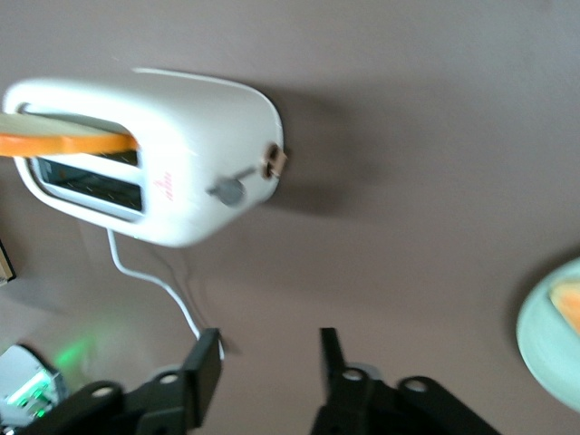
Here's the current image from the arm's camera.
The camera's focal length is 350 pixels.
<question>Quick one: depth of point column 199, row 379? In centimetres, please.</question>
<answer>11.8</answer>
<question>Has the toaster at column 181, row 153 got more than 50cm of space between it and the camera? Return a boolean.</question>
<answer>false</answer>
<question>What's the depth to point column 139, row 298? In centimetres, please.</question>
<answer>62.4</answer>
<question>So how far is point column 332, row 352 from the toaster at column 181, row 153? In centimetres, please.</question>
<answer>19.5</answer>
